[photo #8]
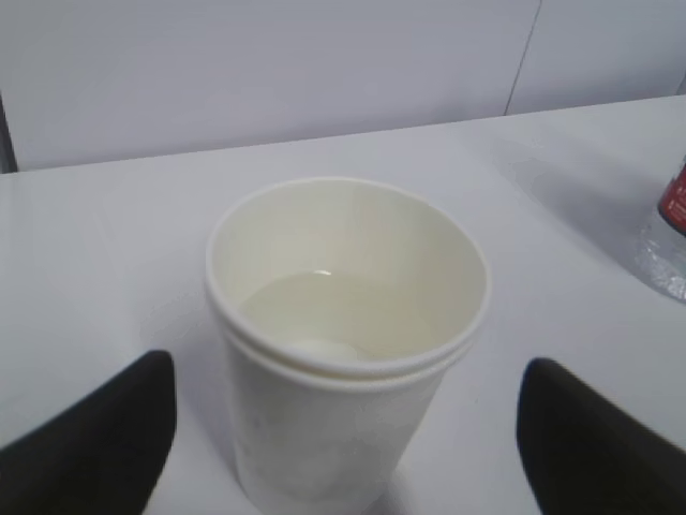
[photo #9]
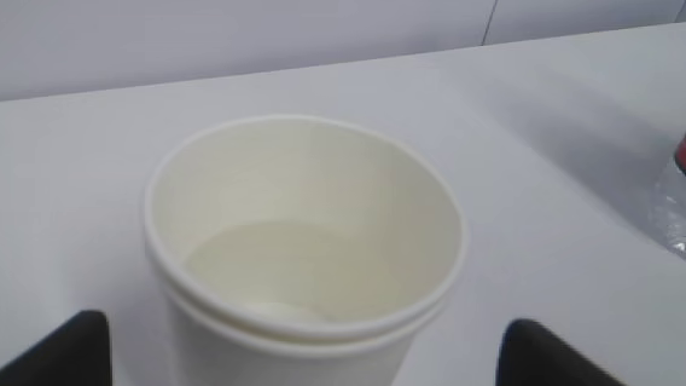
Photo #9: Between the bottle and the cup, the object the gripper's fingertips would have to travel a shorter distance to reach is the cup.
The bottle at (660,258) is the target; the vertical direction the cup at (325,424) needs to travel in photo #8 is up.
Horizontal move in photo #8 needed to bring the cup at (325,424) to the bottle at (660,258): right.
